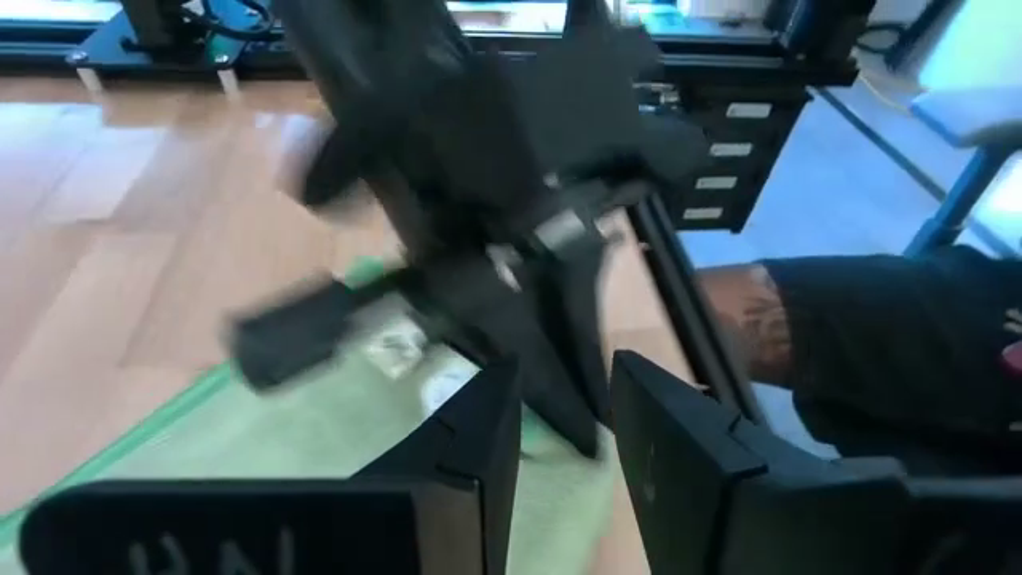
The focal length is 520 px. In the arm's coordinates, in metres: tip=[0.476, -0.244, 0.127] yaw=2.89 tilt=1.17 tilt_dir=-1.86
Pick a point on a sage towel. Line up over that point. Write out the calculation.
Sage towel: at (320, 448)
Going straight down, the gripper lands: below the picture
Offset right in the picture ≈ -0.086 m
Offset up in the picture ≈ 0.054 m
Picture right, in the arm's axes = (cos(yaw), sin(yaw)) = (cos(2.89), sin(2.89)) = (-0.969, 0.249)
Picture up, in the arm's axes = (-sin(yaw), cos(yaw)) = (-0.249, -0.969)
Move = offset right * picture right + offset up * picture up = -0.086 * (-0.969, 0.249) + 0.054 * (-0.249, -0.969) = (0.070, -0.074) m
Goal = tip + move = (0.476, -0.244) + (0.070, -0.074) = (0.546, -0.318) m
Length of the move = sqrt(0.070^2 + (-0.074)^2) = 0.102 m
Lined up already (within 0.02 m)? 0.102 >= 0.02, so no
